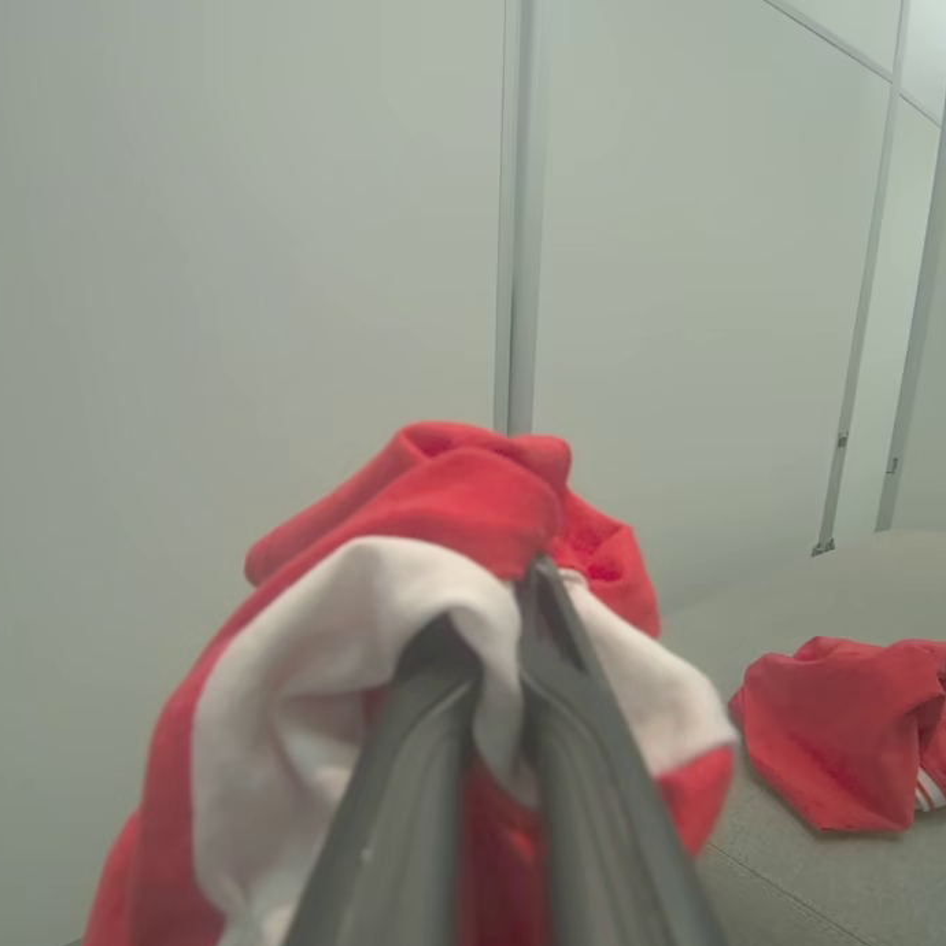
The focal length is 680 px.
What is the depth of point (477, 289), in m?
0.825
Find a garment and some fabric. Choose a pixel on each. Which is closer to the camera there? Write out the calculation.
Garment: at (846, 708), depth ≈ 46.5 cm
Fabric: at (402, 553), depth ≈ 7.9 cm
Depths: 7.9 < 46.5
Answer: fabric
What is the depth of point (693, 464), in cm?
120.8
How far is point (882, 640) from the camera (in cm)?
70.5
